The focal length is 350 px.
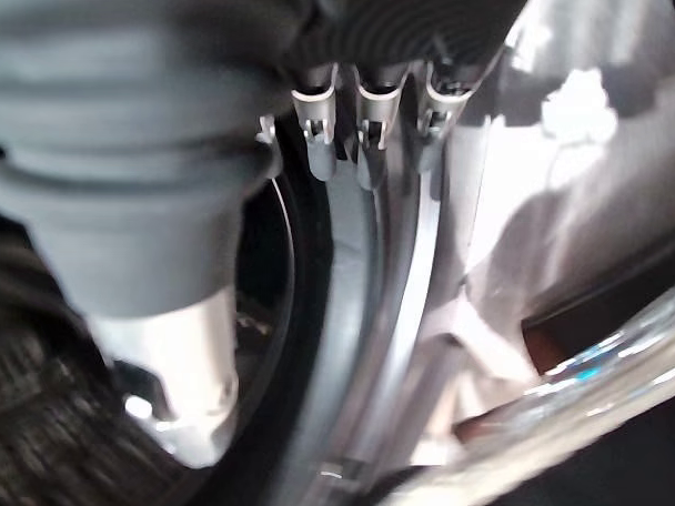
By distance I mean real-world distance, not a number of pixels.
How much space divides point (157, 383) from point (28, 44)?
0.067 m

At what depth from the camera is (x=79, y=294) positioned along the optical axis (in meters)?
0.066

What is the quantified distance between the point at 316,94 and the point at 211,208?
0.072 m

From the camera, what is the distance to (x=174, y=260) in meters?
0.065

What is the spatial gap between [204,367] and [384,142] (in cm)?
10.7

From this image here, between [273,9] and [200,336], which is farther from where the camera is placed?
[200,336]

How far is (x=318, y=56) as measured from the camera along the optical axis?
2.56 inches

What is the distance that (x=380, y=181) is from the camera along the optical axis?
170 mm

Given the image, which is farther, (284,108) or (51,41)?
(284,108)

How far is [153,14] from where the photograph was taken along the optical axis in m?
0.043

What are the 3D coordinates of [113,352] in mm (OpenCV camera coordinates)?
(-48, 21, 74)

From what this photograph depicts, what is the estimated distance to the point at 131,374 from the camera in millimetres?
78

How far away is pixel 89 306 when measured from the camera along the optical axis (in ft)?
0.221

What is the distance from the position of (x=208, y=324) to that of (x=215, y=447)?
4.2cm

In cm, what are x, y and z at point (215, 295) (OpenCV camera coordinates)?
(-2.6, 0.9, 7.5)

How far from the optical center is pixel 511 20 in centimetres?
6.9

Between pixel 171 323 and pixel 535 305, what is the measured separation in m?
0.468

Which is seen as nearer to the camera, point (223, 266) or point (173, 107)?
point (173, 107)

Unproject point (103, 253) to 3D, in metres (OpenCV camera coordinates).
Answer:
(-0.041, 0.000, 0.061)

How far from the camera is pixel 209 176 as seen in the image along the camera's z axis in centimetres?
6.0

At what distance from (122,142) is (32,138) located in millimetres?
12
